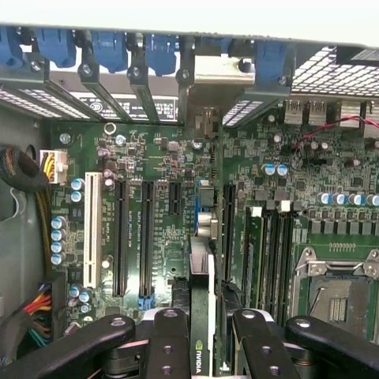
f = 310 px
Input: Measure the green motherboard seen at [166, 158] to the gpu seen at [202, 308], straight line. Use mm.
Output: approx. 136 millimetres
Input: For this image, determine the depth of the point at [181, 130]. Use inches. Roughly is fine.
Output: approx. 9 inches
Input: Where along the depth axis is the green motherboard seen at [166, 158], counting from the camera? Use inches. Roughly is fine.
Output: approx. 9 inches
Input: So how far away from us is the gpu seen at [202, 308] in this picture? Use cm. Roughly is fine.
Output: approx. 13 centimetres
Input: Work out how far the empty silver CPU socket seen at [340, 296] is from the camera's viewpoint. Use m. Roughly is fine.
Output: approx. 0.25 metres
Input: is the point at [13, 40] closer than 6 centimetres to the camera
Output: no
